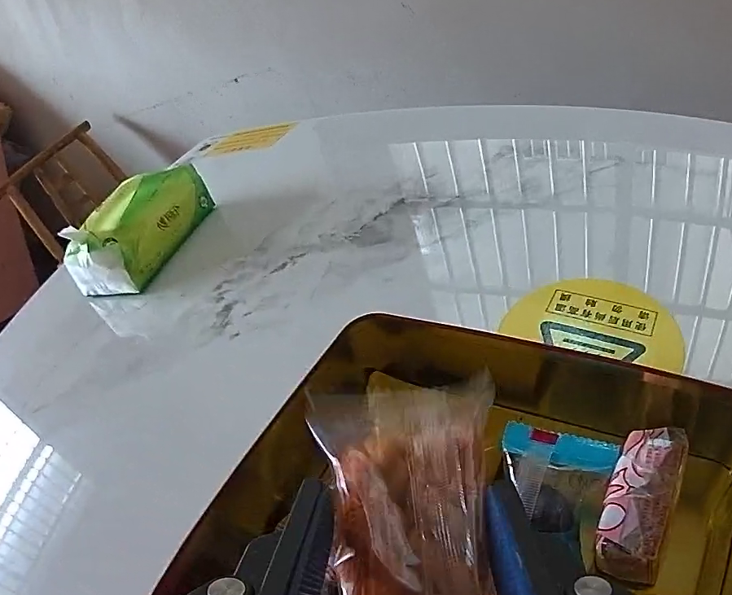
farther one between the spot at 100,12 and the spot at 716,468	The spot at 100,12
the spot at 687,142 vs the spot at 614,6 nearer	The spot at 687,142
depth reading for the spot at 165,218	43.3 cm
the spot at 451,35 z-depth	97.1 cm
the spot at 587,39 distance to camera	84.7 cm
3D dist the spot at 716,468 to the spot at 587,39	96.2 cm
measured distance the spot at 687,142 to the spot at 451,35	75.2 cm
